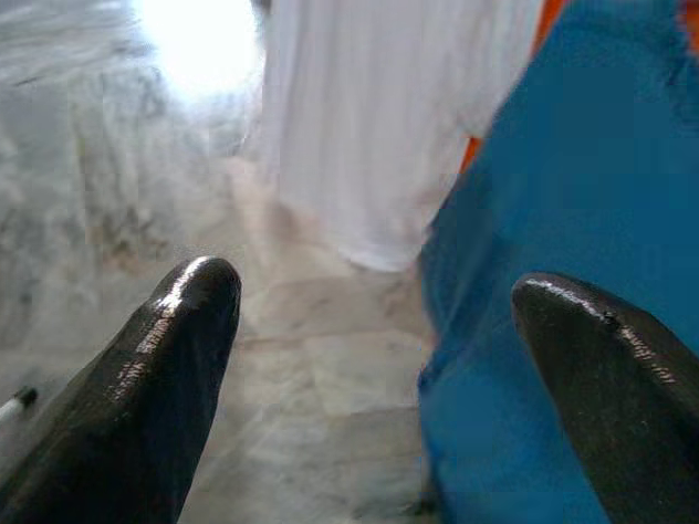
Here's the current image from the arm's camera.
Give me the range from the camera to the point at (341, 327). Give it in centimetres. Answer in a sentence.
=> Along the camera's viewing axis, the point at (341, 327) is 86.2 centimetres out.
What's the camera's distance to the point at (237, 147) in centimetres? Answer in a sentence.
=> The picture puts the point at (237, 147) at a depth of 112.5 centimetres.
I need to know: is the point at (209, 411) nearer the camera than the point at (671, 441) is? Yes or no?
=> no
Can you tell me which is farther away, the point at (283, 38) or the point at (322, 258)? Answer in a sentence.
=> Checking the point at (283, 38) against the point at (322, 258), the farther from the camera turns out to be the point at (322, 258).
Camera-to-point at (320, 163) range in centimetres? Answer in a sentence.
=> The range from the camera to the point at (320, 163) is 87.4 centimetres.
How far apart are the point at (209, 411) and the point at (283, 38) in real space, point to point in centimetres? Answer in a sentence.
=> From the point at (209, 411) to the point at (283, 38) it is 78.0 centimetres.
